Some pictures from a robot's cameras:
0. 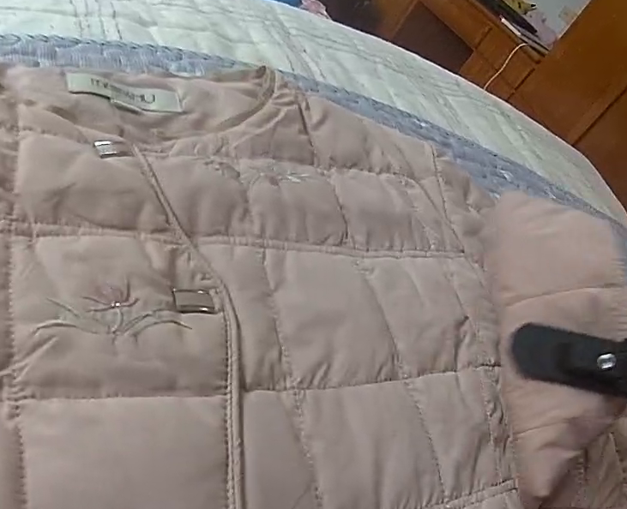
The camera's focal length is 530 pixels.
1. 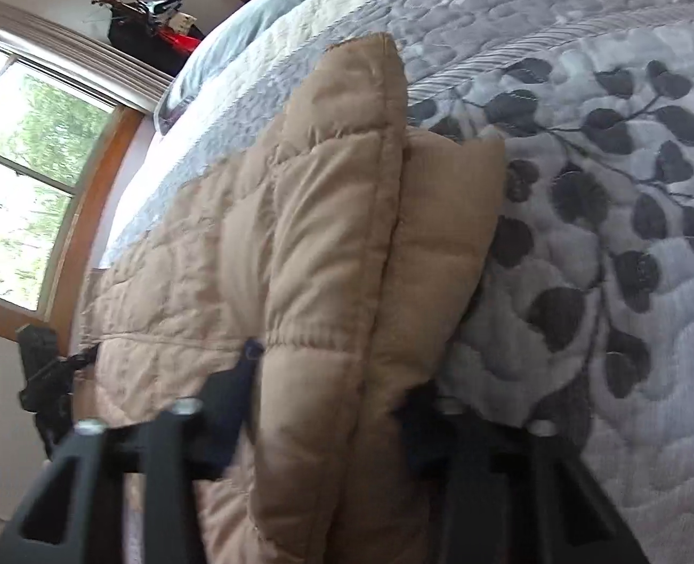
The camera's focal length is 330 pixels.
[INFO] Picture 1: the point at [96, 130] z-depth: 1.341 m
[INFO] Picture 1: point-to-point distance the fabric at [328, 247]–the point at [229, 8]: 2.716 m
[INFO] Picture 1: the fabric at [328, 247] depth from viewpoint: 0.089 m
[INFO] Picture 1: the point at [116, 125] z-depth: 1.359 m
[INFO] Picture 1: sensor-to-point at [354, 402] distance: 0.083 m
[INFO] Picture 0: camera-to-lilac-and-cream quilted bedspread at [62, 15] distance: 0.278 m
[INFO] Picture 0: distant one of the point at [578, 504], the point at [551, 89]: the point at [551, 89]
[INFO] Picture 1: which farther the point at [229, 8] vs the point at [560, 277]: the point at [229, 8]
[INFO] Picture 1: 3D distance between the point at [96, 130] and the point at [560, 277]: 2.162 m
